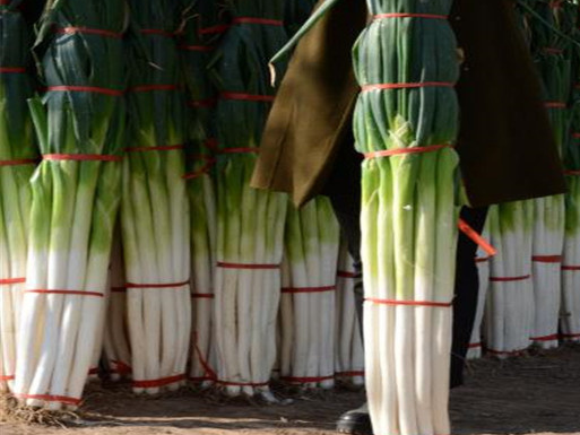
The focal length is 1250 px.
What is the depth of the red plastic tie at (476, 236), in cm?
322.9
